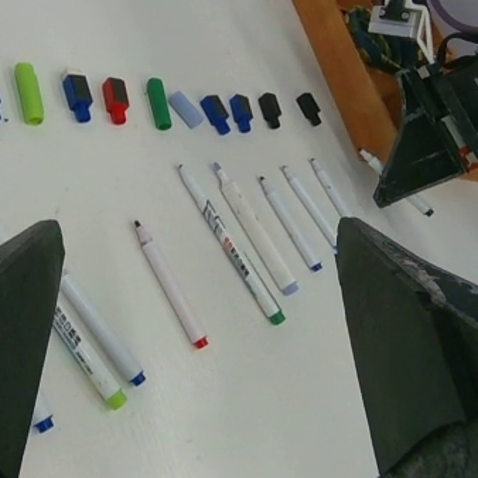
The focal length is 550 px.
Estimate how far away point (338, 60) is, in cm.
59.7
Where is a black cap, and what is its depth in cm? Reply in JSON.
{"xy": [306, 101], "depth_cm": 54.2}
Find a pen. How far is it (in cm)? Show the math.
Position in the image: (241, 260)
Edge pixels: (178, 165), (279, 322)
Span in pixels = sqrt((279 - 178)**2 + (322 - 165)**2) = 187 px
Actual span ~ 13.0 cm
Depth = focal length * actual span / span in pixels = 550 * 13.0 / 187 = 38.2 cm
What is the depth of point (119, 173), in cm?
36.8
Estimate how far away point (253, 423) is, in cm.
32.9
